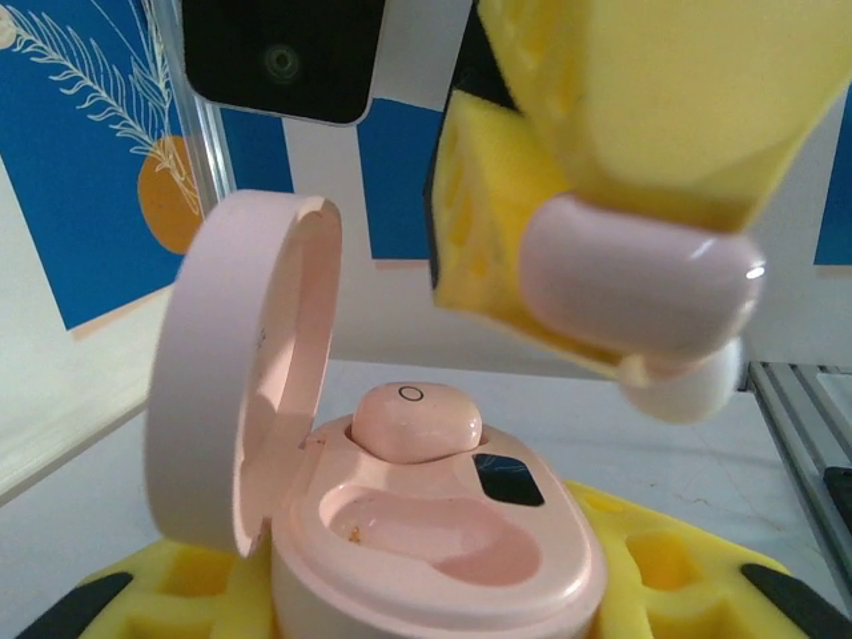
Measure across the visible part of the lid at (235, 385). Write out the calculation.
True span ≈ 3.9 cm
Endpoints: (203, 544), (275, 193)
Span in the image = sqrt((275 - 203)^2 + (544 - 193)^2) = 358 px
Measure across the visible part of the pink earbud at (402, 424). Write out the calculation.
True span ≈ 2.2 cm
Endpoints: (353, 424), (481, 424)
Span in the image = 481 - 353 = 128 px
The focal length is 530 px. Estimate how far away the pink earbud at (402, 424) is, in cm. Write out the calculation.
Depth = focal length * true span / span in the image = 530 * 2.2 / 128 = 9.1 cm
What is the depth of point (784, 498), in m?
0.428
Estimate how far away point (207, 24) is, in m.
0.107
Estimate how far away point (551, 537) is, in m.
0.063
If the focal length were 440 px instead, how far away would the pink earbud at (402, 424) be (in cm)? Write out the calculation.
Depth = focal length * true span / span in the image = 440 * 2.2 / 128 = 7.6 cm
